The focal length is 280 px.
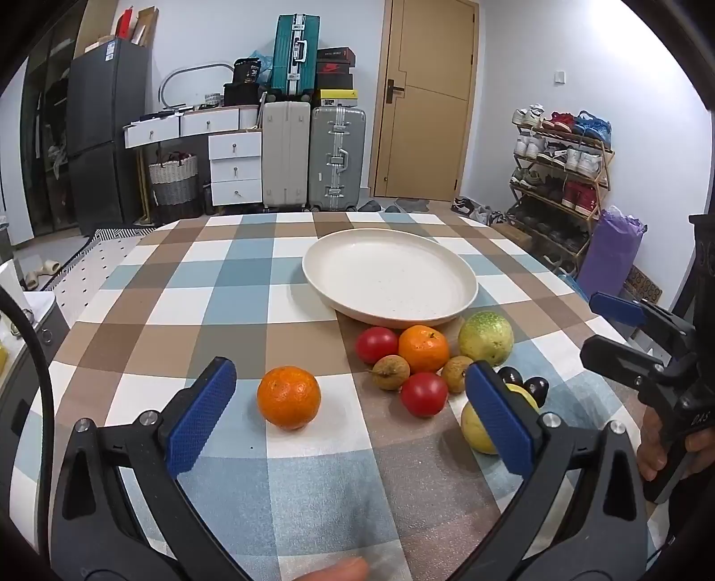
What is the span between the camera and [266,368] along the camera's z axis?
0.230m

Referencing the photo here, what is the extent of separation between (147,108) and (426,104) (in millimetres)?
2810

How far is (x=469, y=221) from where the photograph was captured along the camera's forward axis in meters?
0.662

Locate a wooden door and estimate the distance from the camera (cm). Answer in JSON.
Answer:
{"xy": [425, 98], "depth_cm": 234.6}

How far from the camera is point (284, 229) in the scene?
0.502 m

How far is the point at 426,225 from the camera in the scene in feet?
1.919

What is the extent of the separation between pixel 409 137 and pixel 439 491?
300.2cm

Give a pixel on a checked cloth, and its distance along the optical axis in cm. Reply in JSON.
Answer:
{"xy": [187, 285], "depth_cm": 32.5}

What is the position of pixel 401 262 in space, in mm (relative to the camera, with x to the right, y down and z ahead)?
(80, -28, 415)

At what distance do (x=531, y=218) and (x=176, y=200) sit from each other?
277.2 centimetres

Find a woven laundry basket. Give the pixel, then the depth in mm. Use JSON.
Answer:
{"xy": [174, 179], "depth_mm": 1725}

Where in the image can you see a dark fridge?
(106, 130)

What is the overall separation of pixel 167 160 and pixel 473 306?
94.94 inches

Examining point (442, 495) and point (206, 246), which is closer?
point (442, 495)

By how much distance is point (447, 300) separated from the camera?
33.6 centimetres

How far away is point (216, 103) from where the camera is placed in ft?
5.924

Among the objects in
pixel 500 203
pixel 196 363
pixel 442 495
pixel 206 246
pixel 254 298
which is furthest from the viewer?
pixel 500 203

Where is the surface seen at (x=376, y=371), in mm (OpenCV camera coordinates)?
(21, 74, 215)

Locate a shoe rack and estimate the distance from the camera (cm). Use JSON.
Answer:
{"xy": [563, 170], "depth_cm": 126.8}

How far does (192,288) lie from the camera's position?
319mm

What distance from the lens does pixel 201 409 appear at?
7.2 centimetres

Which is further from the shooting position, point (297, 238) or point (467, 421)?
point (297, 238)
